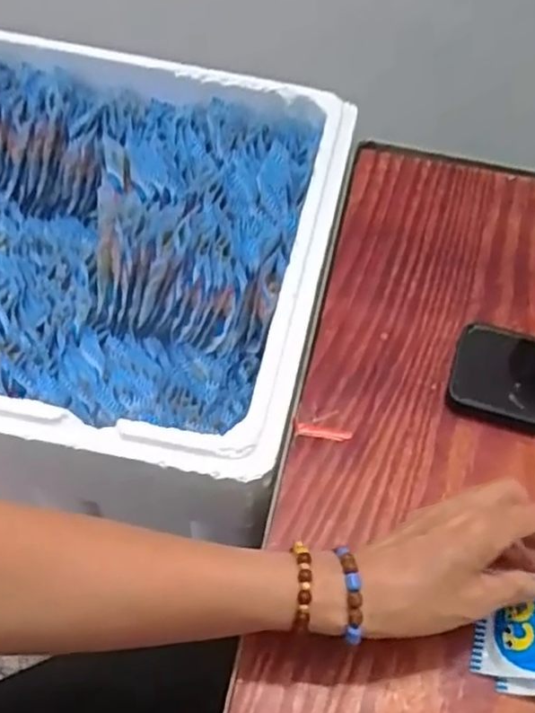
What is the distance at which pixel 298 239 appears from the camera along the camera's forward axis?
0.602 m

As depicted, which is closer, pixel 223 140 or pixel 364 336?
pixel 364 336

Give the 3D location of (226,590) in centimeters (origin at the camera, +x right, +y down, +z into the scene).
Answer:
(-2.1, 12.1, 35.2)

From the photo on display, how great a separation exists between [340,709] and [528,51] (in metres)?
0.536

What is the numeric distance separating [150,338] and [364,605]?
401 millimetres

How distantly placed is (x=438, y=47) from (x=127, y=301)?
329 millimetres

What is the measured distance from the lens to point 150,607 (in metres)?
0.345

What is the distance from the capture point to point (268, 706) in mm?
383

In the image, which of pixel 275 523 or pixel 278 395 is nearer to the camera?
pixel 275 523

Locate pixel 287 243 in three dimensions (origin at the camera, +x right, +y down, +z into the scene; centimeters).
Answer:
(1.7, -8.7, 60.9)

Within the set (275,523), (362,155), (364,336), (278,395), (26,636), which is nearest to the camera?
(26,636)

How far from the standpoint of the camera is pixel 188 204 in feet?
2.158

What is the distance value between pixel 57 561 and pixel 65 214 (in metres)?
0.516

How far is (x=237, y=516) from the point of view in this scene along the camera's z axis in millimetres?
499

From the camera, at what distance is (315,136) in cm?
69.6

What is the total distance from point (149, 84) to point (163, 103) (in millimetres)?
20

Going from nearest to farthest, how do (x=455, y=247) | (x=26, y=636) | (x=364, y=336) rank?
(x=26, y=636)
(x=364, y=336)
(x=455, y=247)

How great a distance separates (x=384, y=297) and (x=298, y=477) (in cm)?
18.7

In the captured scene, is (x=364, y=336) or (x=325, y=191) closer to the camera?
(x=364, y=336)

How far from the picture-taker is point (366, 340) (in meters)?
0.559

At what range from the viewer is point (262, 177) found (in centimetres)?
66.8

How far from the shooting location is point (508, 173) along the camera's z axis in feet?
2.262

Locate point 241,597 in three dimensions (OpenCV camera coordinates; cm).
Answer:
(-1.4, 12.5, 35.1)
